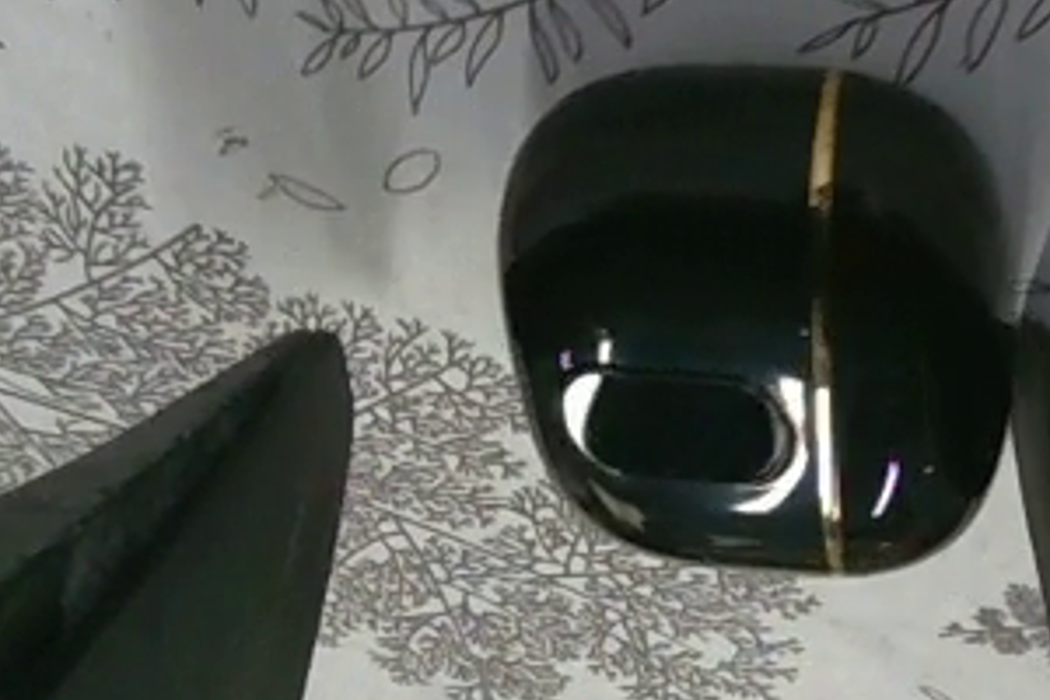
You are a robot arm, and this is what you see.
> Can the hand, opened 20 mm, get around the black earbud?
Options: Yes | No
No
